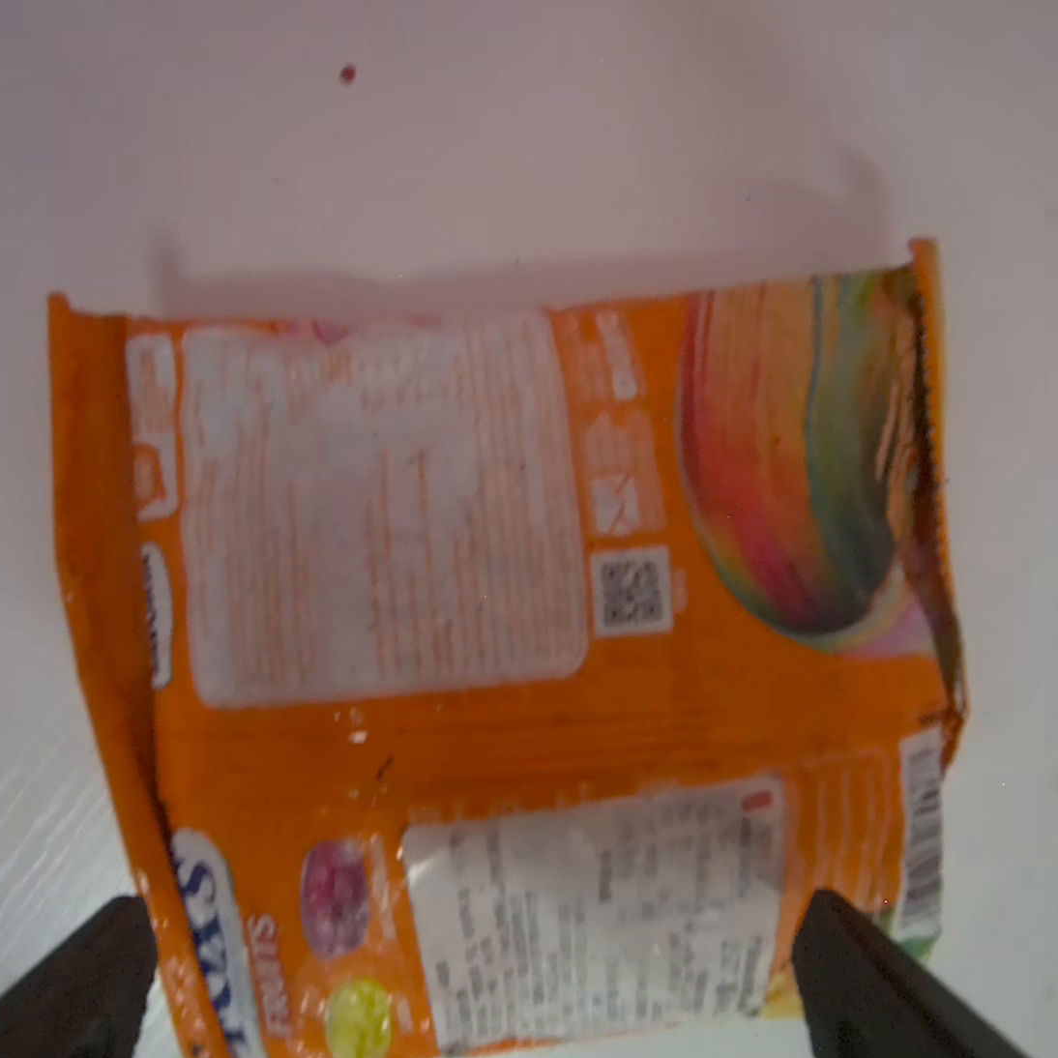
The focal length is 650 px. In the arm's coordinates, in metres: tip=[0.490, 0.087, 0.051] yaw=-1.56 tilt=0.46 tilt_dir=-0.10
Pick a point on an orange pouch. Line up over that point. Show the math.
Orange pouch: at (511, 594)
Going straight down, the gripper lands at: (455, 920)
Gap right in the image ≈ 0.009 m
Gap up in the image ≈ 0.047 m
Image right, in the arm's axes = (cos(yaw), sin(yaw)) = (cos(-1.56), sin(-1.56)) = (0.011, -1.000)
Image up, in the arm's axes = (-sin(yaw), cos(yaw)) = (1.000, 0.011)
Move = gap right · image right + gap up · image up = 0.009 · (0.011, -1.000) + 0.047 · (1.000, 0.011) = (0.047, -0.008) m
Target = tip + move = (0.490, 0.087) + (0.047, -0.008) = (0.537, 0.079) m
Length of the move = √(0.047² + (-0.008)²) = 0.048 m
Already lined up (within 0.02 m)? 0.048 ≥ 0.02, so no
